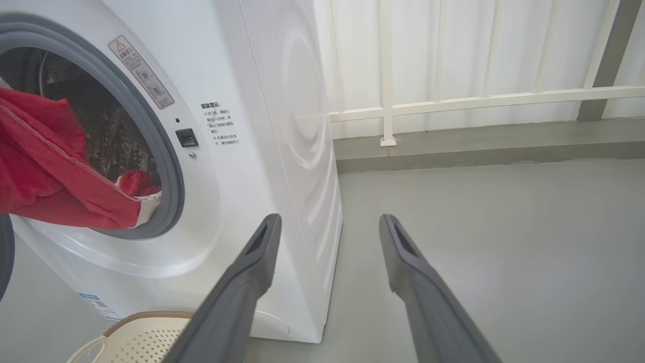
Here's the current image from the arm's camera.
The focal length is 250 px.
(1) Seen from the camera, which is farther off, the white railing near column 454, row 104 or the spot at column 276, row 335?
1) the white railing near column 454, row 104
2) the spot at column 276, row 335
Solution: 1
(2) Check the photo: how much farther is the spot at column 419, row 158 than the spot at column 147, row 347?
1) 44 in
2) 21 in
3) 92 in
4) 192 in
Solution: 2
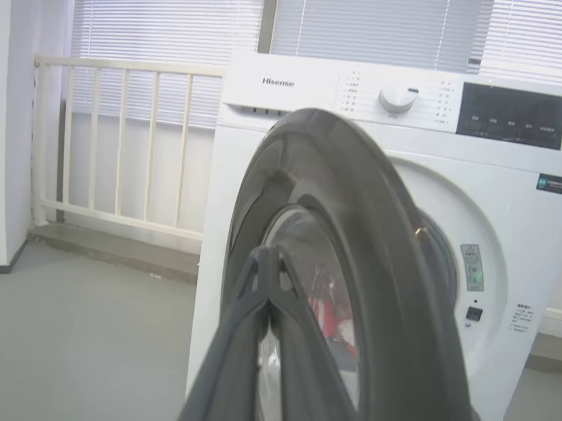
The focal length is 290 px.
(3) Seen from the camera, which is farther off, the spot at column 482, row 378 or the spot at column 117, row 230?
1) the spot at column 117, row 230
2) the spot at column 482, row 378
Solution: 1
